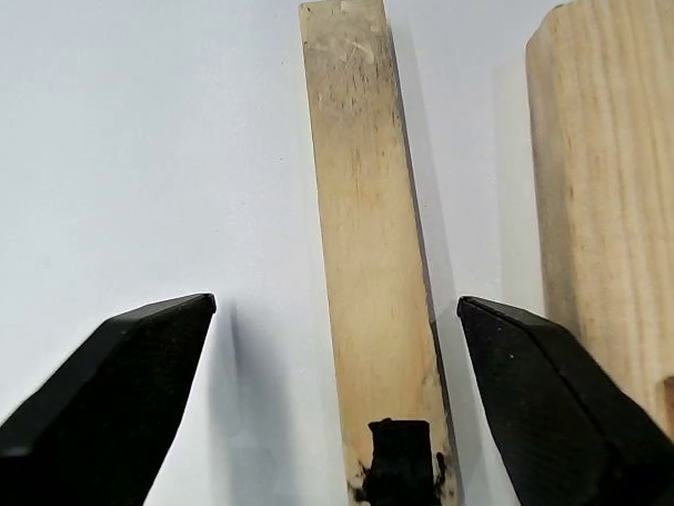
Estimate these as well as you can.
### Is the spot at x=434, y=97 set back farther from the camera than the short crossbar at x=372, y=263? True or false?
True

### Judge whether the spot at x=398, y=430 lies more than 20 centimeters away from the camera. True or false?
False

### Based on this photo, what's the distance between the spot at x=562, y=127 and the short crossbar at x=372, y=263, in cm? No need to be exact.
6

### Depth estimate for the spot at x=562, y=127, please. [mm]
94

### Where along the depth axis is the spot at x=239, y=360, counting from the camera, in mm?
108

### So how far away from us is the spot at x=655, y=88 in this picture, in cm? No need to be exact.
9

